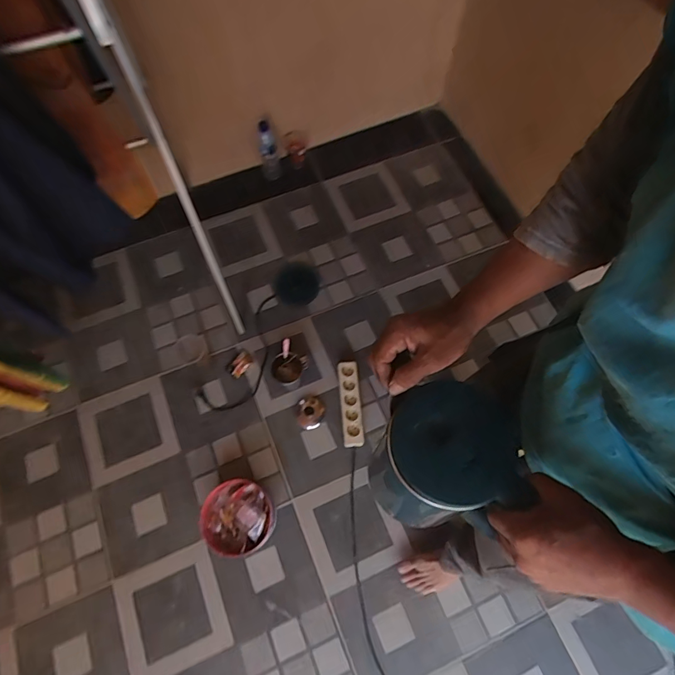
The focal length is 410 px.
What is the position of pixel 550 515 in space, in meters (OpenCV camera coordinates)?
(0.189, 0.159, 0.368)

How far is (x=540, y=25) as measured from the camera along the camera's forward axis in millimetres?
1098

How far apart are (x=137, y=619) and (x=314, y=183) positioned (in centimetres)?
135.5

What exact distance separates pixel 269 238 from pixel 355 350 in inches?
18.24

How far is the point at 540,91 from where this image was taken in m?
1.167

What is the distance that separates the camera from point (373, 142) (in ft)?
5.038

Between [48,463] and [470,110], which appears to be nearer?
[48,463]

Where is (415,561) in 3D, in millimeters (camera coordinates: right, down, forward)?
(192, 554, 1023)

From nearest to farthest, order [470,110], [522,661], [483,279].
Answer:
[483,279] < [522,661] < [470,110]

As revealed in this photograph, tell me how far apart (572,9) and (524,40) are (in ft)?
0.401

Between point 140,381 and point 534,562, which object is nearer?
point 534,562

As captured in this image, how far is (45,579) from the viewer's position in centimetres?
100.3

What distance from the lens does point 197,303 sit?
1272 mm

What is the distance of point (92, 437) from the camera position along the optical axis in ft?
3.666

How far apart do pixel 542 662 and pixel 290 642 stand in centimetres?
58.9

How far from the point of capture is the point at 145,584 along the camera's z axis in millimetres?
1018

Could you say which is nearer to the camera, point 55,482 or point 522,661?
point 522,661

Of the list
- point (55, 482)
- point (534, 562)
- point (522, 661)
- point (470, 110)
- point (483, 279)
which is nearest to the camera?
point (534, 562)

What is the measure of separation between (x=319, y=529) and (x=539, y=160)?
1214 millimetres

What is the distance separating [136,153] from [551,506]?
36.18 inches

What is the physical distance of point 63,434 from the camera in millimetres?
1094

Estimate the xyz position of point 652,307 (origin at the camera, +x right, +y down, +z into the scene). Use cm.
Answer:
(18.3, -1.7, 24.1)

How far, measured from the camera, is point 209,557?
40.83 inches
